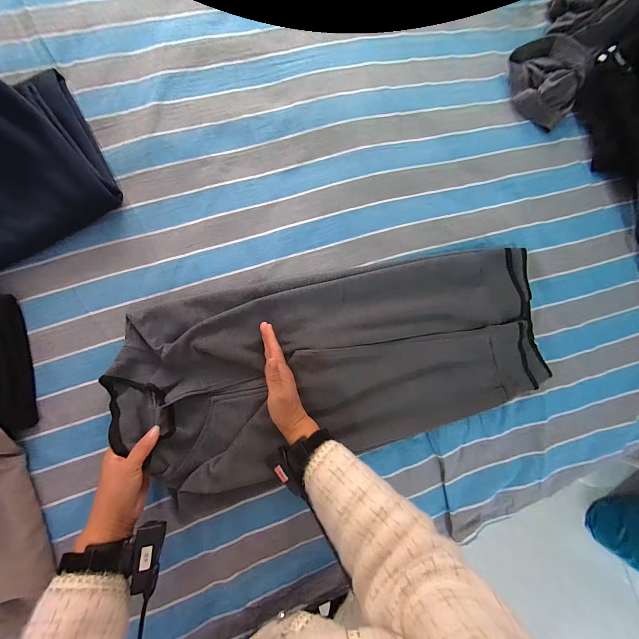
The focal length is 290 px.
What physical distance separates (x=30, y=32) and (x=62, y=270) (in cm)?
41.1

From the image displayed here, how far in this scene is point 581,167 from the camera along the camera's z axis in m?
0.60

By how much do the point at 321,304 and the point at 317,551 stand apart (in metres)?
0.44

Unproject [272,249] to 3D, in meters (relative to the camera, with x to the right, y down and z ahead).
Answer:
(-0.086, -0.127, 0.534)

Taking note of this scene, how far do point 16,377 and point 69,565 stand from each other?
28.7 cm

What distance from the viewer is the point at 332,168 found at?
0.55 m

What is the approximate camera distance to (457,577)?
0.29 meters

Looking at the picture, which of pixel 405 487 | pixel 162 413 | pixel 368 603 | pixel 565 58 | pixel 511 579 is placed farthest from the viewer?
pixel 511 579

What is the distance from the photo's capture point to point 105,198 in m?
0.48

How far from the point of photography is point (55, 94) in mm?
477

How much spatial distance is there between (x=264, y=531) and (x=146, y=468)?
231mm

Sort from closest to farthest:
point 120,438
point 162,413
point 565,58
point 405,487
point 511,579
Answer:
point 120,438 < point 162,413 < point 405,487 < point 565,58 < point 511,579

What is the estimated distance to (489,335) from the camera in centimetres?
54.3

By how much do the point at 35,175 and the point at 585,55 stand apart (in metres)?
1.01

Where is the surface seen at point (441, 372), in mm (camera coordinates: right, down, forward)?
(221, 96, 536)

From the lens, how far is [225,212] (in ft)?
1.74

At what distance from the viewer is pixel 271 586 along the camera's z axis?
0.50 metres

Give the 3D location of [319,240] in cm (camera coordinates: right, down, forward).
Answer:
(0.0, -14.8, 54.8)

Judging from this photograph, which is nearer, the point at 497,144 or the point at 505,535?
the point at 497,144

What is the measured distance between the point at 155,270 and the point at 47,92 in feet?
1.05

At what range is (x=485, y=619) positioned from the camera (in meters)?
0.24

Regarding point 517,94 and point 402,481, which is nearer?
point 402,481

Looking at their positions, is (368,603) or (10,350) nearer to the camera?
(368,603)
